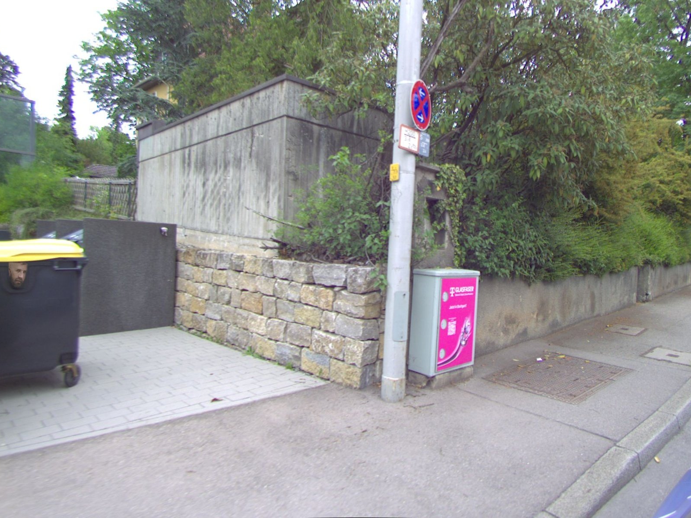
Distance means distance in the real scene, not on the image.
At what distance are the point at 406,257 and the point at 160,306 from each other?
483 centimetres

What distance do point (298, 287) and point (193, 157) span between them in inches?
163

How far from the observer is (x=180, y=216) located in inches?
318

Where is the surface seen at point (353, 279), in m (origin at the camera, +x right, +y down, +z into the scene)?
(0.08, 0.20, 4.16)

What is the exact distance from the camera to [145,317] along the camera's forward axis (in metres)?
6.87

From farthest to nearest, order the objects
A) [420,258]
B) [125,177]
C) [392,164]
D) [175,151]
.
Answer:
[125,177] → [175,151] → [420,258] → [392,164]

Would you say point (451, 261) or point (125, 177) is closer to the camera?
point (451, 261)

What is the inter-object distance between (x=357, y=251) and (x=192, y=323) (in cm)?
348

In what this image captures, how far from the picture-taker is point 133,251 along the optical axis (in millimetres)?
6699

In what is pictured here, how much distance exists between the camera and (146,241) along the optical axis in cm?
680

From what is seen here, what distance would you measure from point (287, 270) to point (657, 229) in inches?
431

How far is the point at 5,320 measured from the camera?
3750 millimetres

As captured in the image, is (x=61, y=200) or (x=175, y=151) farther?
(x=61, y=200)

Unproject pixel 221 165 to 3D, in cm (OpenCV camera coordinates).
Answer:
(-198, -145, 696)

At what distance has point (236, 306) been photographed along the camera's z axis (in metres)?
5.81

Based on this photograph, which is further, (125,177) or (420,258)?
(125,177)

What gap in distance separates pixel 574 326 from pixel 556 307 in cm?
60

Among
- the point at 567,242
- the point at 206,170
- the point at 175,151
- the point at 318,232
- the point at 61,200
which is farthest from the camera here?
the point at 61,200

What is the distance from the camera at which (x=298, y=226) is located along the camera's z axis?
5.14 meters

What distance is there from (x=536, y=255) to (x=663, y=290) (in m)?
8.38

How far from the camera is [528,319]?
19.9 feet

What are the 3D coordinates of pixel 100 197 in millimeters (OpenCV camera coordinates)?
(-6477, -1579, 11600)

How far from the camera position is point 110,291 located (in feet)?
21.3
